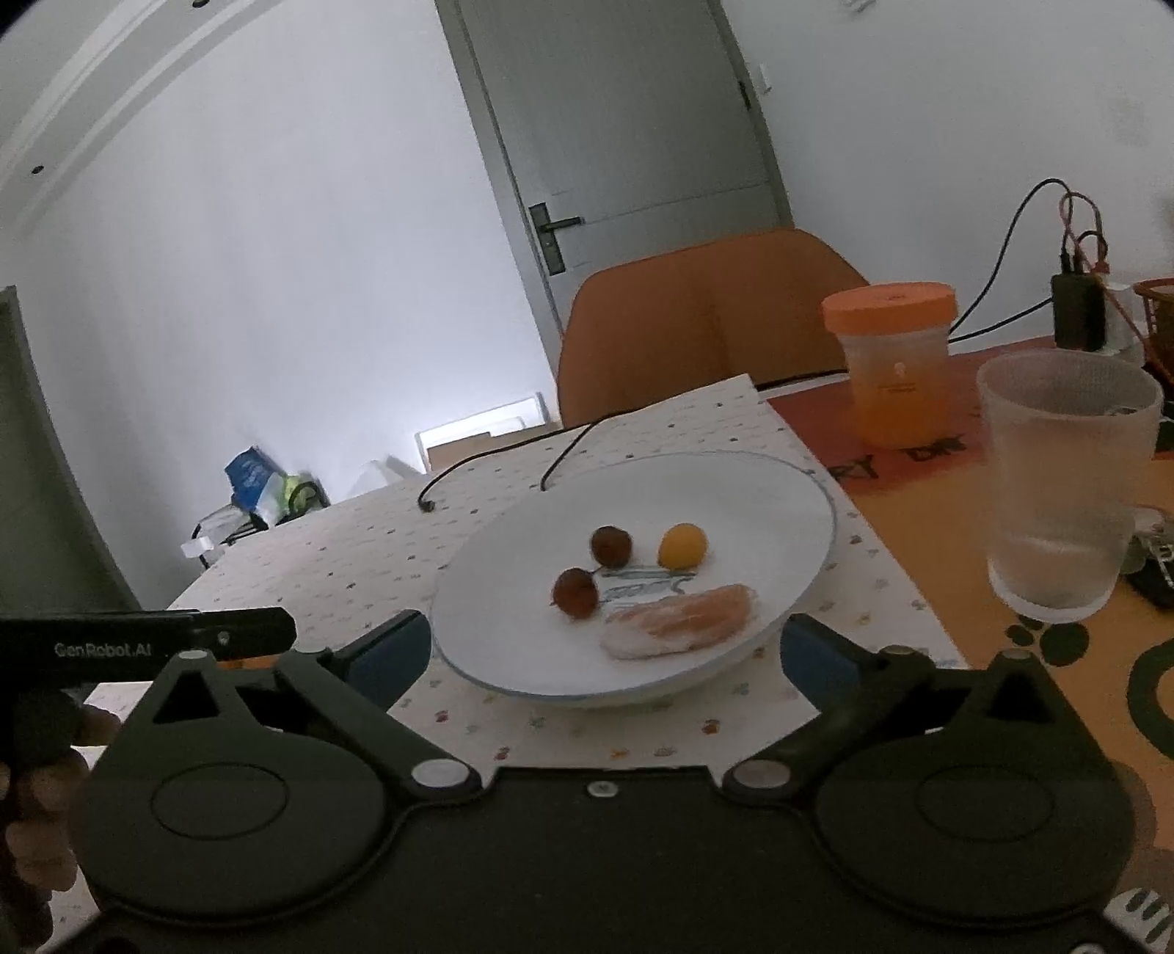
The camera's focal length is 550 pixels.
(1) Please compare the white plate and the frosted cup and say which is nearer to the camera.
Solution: frosted cup
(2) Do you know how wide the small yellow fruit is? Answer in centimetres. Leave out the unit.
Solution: 2.6
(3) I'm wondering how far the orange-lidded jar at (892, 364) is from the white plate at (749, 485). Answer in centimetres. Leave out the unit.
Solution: 13.7
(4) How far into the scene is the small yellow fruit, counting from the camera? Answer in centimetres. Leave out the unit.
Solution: 28.3
